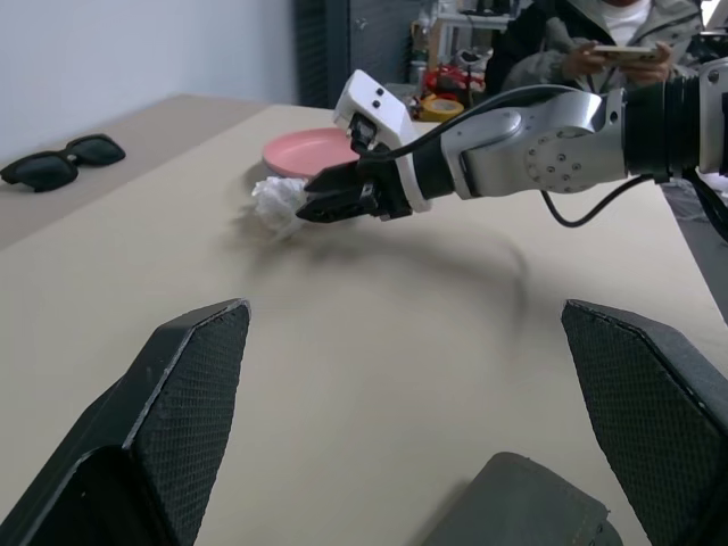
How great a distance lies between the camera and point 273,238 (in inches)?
16.32

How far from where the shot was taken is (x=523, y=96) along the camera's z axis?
12.35 inches

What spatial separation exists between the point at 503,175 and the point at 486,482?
21.1cm

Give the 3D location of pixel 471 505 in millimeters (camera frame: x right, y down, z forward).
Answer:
(46, 98, 188)

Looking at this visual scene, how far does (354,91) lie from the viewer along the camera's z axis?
0.319 m

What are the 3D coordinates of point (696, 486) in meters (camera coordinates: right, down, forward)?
(0.046, 0.029, 0.061)

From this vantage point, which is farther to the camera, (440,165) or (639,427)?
(440,165)

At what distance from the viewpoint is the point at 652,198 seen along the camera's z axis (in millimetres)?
498

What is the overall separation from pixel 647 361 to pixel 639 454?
1.6cm

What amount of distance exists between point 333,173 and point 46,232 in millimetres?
287

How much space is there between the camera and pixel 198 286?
0.352 meters

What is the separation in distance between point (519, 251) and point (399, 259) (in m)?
0.109

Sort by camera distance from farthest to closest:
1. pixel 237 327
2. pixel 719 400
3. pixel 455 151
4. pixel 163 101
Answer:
pixel 163 101
pixel 455 151
pixel 237 327
pixel 719 400

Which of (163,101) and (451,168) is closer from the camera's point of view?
(451,168)

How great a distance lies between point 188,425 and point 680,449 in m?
0.074

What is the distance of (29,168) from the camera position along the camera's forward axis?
1.621ft

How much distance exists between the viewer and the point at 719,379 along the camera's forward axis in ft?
0.213

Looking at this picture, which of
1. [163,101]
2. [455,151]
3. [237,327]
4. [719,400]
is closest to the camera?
[719,400]

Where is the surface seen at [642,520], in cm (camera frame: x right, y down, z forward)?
(4.6, 4.0, 7.2)

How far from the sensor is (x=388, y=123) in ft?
1.091

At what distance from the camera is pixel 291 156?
0.569 meters

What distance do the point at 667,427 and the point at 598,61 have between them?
3.701 ft

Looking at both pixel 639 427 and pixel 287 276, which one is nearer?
pixel 639 427
